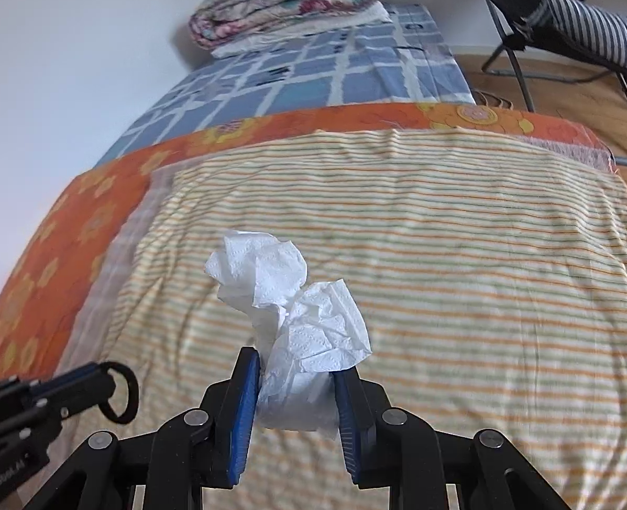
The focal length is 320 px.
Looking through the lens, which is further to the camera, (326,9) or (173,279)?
(326,9)

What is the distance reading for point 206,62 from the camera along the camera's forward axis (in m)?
1.216

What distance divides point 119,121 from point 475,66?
147.4 cm

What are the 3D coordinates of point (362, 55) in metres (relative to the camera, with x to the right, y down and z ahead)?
(0.125, -0.484, 0.671)

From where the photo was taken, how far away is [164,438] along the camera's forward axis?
60mm

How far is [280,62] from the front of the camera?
2.655ft

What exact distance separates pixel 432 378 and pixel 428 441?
0.145 metres

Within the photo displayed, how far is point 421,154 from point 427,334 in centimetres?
20.8

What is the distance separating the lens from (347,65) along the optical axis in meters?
0.647

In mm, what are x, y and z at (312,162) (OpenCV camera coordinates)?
(0, -107, 363)

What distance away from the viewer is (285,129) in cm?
46.0

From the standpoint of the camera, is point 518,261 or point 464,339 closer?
point 464,339

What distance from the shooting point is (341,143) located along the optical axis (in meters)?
0.371

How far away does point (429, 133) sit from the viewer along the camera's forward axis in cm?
34.7

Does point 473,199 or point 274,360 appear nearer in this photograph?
point 274,360

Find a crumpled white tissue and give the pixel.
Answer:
(292, 312)

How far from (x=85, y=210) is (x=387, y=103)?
596mm

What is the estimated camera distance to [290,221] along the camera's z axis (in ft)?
1.018
